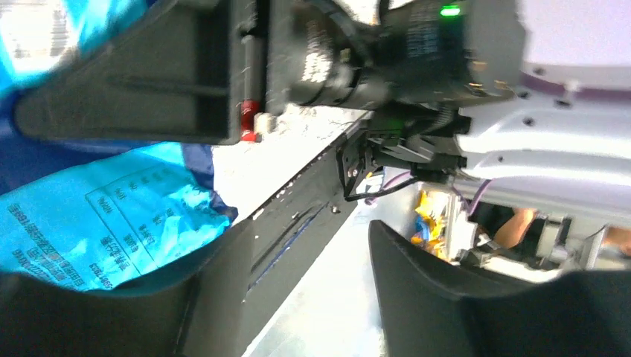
- Estimate how far the surface at (123, 183) lies from the surface at (362, 88) in the physical scene. Tell me briefly.
- About 5.8 inches, straight-line.
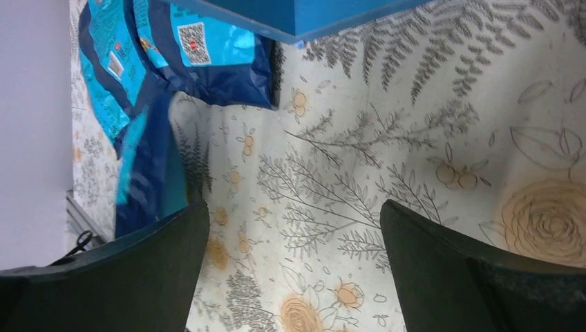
- Estimate how far the surface at (452, 46) lies from the surface at (188, 166) in the physical scene. Tell me briefly.
- About 10.1 inches, straight-line.
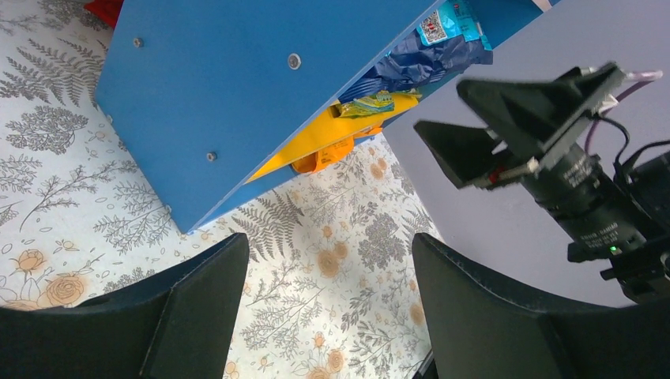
- Estimate how far the surface at (333, 284) lies from the surface at (593, 225) in the physical scene. Tell me briefly.
- About 13.8 inches, straight-line.
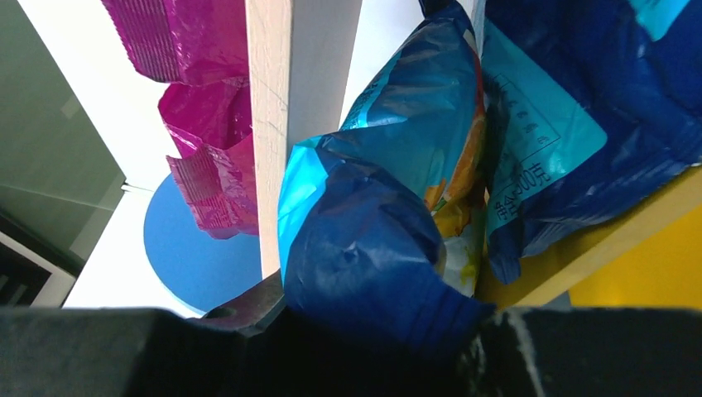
- Estimate how far the surface at (420, 341) lies from the surface at (473, 123) in the physical scene. Tell me briefly.
- About 3.2 inches, straight-line.
